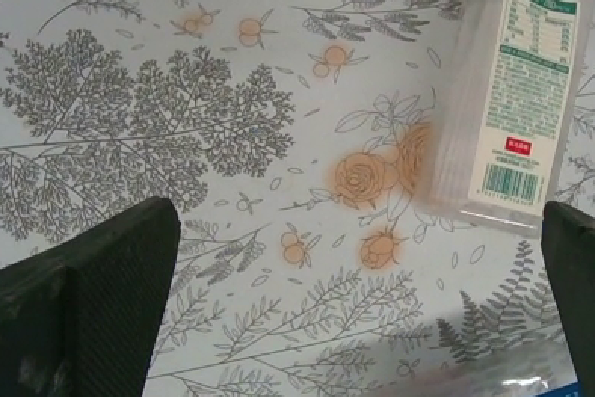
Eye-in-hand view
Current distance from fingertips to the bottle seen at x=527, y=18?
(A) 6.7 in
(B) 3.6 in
A

